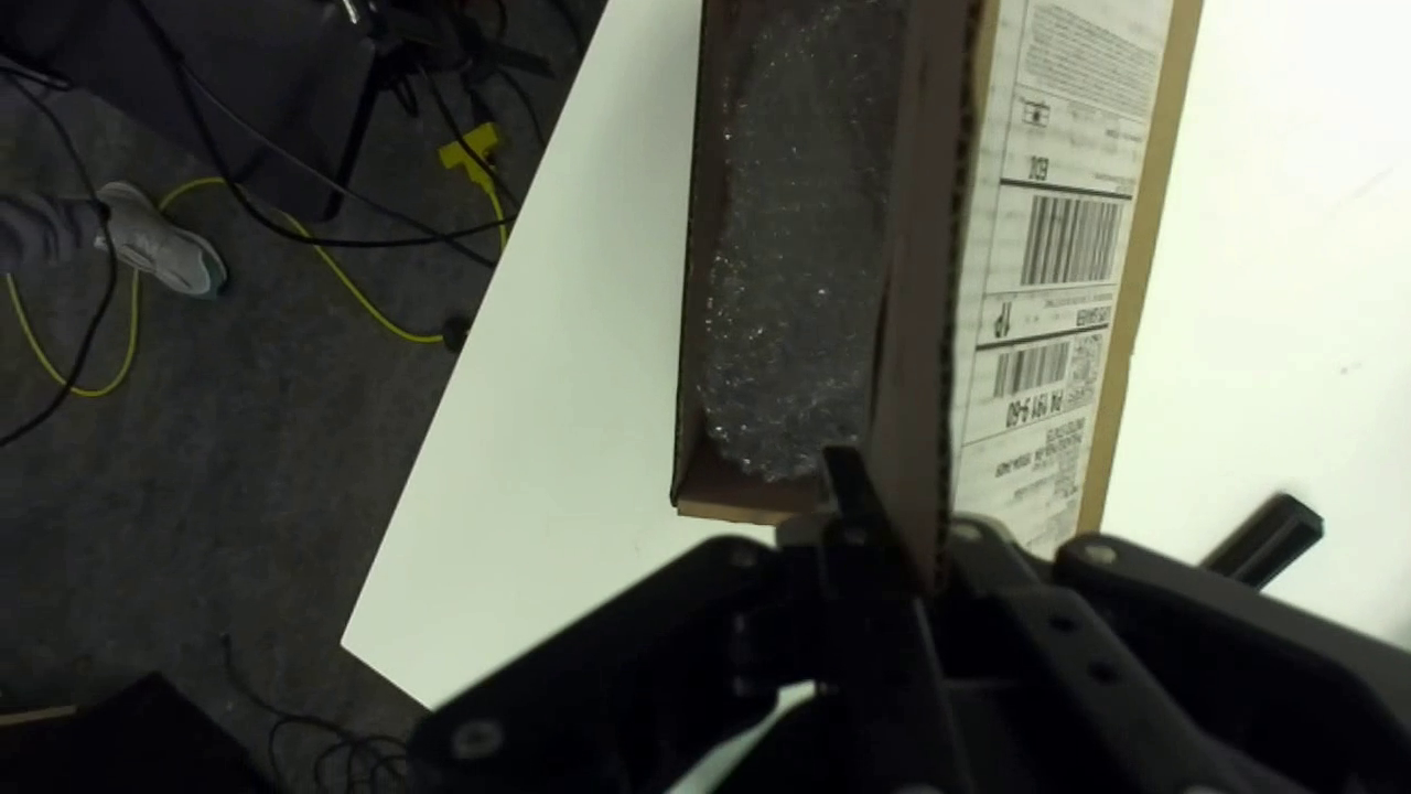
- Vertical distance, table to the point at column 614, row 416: 0.0 centimetres
